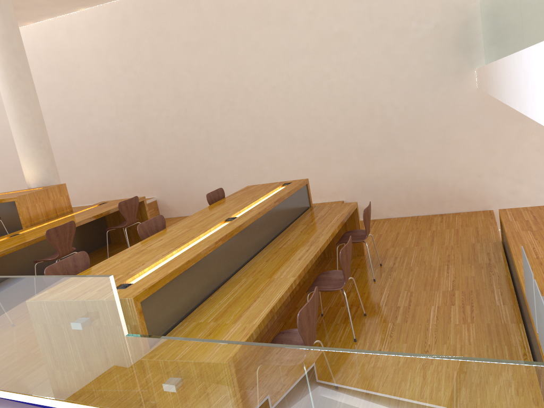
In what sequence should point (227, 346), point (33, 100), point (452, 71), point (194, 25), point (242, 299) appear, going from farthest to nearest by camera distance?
point (194, 25)
point (33, 100)
point (452, 71)
point (242, 299)
point (227, 346)

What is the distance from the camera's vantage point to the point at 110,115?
25.5 feet

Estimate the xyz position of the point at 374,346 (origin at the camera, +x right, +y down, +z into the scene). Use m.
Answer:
(0.72, 1.00, 3.30)

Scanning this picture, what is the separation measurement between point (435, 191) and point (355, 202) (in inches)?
66.7

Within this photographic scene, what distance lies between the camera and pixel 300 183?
506 cm

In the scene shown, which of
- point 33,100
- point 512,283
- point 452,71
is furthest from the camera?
point 33,100

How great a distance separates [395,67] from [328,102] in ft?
3.23

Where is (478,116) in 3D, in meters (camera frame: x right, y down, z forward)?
(2.55, -1.09, 5.82)

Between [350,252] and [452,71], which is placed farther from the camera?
[452,71]

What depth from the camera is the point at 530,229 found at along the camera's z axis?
4079 millimetres

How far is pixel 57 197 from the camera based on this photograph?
19.7ft

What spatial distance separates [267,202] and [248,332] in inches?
78.0

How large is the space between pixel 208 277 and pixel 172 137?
4693mm

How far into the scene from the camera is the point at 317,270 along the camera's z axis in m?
5.02

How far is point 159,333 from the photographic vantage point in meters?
2.64

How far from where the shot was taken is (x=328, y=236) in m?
4.01

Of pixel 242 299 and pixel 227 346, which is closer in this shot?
pixel 227 346

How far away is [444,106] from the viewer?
5.93m

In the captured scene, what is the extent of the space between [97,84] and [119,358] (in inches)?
249

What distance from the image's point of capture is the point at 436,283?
4143mm

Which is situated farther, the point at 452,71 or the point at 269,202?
the point at 452,71

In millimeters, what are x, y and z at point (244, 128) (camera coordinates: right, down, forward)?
(-405, -1113, 6978)

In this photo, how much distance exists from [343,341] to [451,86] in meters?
3.83
